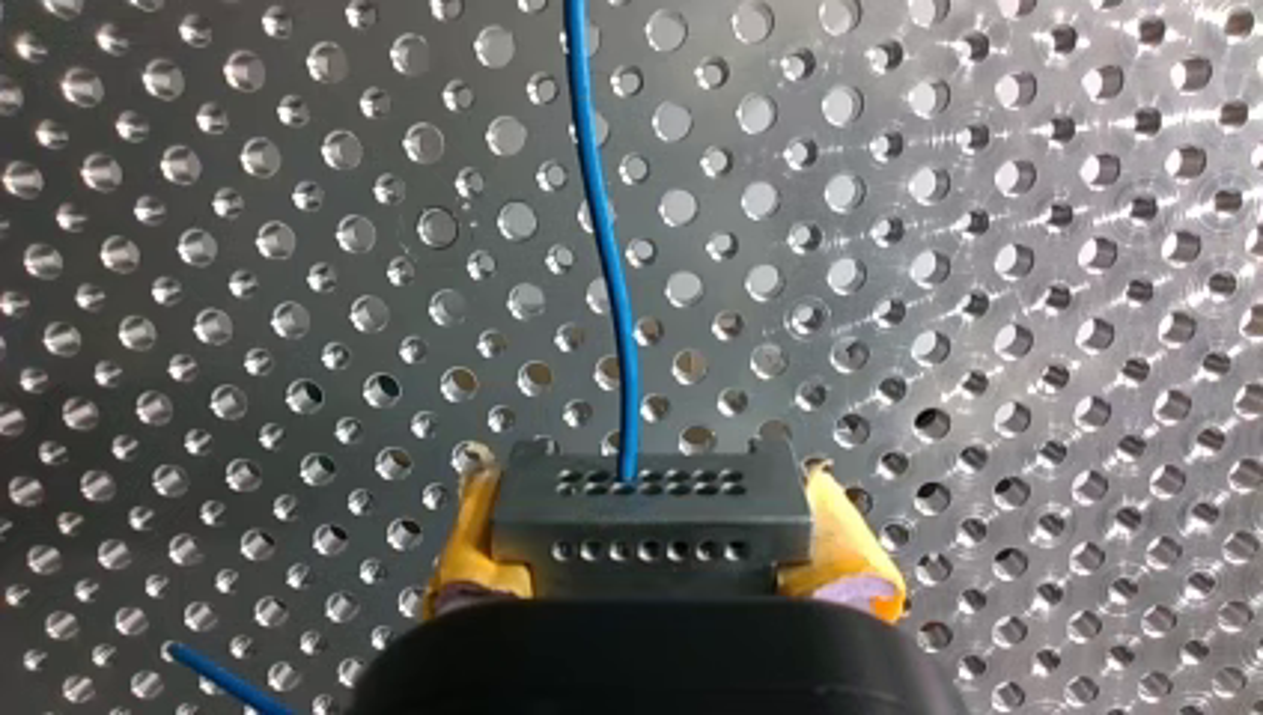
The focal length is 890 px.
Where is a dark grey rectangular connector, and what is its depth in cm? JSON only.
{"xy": [686, 534], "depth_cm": 11.0}
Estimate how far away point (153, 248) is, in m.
0.224
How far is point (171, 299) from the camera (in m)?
0.229
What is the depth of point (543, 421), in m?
0.233
